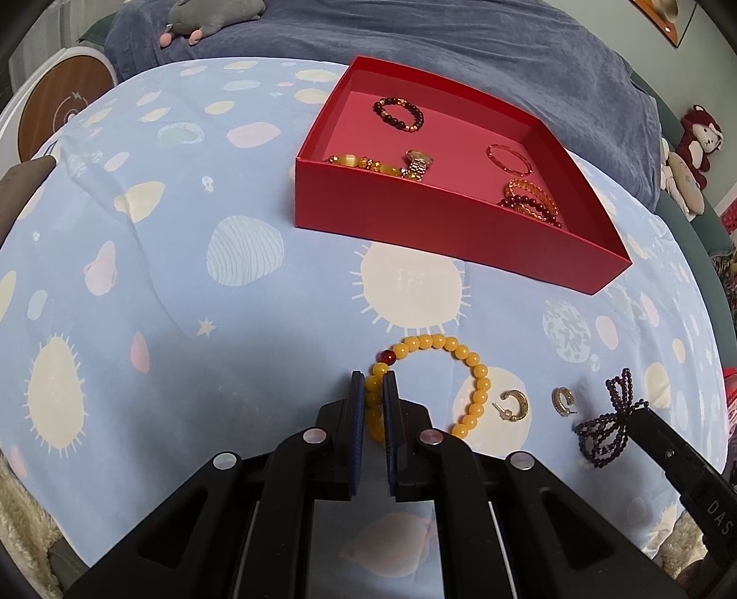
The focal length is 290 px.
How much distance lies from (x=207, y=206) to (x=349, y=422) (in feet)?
0.512

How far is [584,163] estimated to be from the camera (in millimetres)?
388

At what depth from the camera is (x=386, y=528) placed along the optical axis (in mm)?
97

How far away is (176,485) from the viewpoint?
87 mm

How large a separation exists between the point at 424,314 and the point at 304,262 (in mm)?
70

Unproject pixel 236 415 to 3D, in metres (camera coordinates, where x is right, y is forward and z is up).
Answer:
(-0.057, 0.110, -0.049)

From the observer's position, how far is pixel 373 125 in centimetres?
24.7

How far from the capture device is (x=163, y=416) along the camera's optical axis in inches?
3.94

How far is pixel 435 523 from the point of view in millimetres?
101

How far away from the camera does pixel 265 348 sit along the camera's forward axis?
5.03 inches

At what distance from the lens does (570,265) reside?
0.168m

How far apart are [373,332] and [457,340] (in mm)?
46

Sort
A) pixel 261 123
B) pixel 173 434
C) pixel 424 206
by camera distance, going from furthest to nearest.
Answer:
pixel 261 123 > pixel 424 206 > pixel 173 434

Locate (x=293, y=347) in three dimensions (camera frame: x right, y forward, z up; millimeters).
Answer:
(-34, 131, -22)

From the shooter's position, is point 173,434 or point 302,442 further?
point 173,434

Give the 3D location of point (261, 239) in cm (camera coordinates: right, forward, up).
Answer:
(-6.1, 15.6, 3.4)

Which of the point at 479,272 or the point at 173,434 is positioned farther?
the point at 479,272

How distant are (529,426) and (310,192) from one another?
17.2cm

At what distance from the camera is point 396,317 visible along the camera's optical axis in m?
0.150

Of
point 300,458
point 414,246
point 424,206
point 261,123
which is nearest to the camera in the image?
point 300,458

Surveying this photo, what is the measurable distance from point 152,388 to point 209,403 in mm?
31

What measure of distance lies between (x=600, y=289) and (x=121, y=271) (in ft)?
1.118

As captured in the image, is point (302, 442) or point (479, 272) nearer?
point (302, 442)
